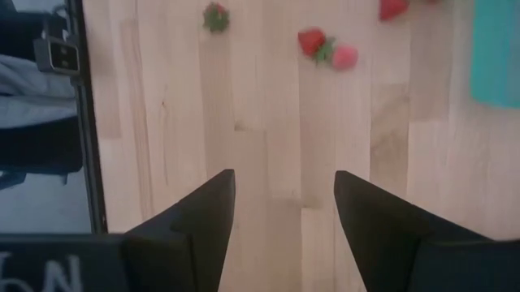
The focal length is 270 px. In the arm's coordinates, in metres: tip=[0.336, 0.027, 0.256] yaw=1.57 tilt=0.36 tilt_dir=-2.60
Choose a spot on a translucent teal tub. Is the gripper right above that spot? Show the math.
Translucent teal tub: pixel (496, 66)
Spot straight below the gripper: (303, 149)
Error right in the picture ≈ 0.230 m
Error up in the picture ≈ 0.104 m
Picture right, in the arm's axes = (cos(yaw), sin(yaw)) = (cos(1.57), sin(1.57)) = (0.001, 1.000)
Picture up, in the arm's axes = (-sin(yaw), cos(yaw)) = (-1.000, 0.001)
Move = error right × picture right + error up × picture up = 0.230 × (0.001, 1.000) + 0.104 × (-1.000, 0.001) = (-0.104, 0.230) m
Target = tip + move = (0.336, 0.027) + (-0.104, 0.230) = (0.232, 0.257) m
Length of the move = √((-0.104)² + 0.230²) = 0.252 m
Lined up (within 0.02 m)? 0.252 ≥ 0.02, so no
